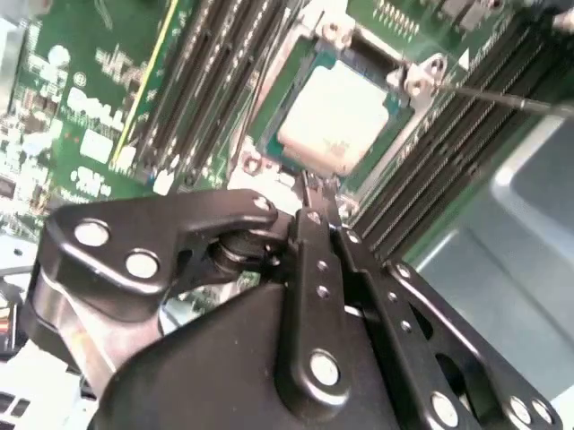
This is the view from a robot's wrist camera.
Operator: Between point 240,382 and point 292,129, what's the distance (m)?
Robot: About 0.127 m
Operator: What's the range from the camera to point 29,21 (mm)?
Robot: About 149 mm
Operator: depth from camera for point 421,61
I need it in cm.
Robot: About 16.1 cm
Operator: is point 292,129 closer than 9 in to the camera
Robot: Yes
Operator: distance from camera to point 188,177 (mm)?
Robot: About 172 mm
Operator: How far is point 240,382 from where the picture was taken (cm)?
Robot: About 6.1 cm
